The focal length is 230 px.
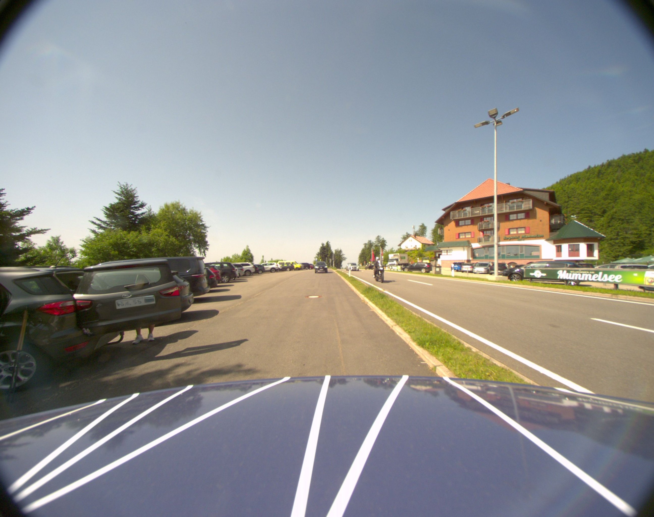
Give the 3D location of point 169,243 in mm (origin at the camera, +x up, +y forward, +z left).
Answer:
(1612, 21246, 14713)

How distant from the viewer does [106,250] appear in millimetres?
17364

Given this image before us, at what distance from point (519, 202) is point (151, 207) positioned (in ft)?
195

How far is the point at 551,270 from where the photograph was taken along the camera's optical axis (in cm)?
1121

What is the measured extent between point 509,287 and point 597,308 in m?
5.80

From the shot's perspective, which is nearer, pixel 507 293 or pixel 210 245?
pixel 507 293

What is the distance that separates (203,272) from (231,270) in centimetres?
901

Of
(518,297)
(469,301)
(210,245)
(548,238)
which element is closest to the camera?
(469,301)

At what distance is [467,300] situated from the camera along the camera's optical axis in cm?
872

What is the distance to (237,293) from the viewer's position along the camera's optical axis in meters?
12.6

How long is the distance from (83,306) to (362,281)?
15.2 metres

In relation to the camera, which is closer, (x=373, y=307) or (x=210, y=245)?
(x=373, y=307)

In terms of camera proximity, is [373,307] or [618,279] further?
[618,279]

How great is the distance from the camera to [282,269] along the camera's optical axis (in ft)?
131

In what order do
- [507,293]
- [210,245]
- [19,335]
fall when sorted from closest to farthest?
1. [19,335]
2. [507,293]
3. [210,245]

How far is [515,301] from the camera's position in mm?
8381

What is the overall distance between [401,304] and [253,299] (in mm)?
6519

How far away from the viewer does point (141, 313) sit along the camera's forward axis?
3534 mm

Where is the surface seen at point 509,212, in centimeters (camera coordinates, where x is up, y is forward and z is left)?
(967, 4615, -3646)

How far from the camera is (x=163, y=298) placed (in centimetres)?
369

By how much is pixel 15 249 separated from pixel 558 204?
61.3m

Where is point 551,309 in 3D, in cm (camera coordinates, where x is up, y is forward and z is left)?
(-147, 705, -685)

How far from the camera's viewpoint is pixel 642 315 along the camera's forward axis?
20.0 ft
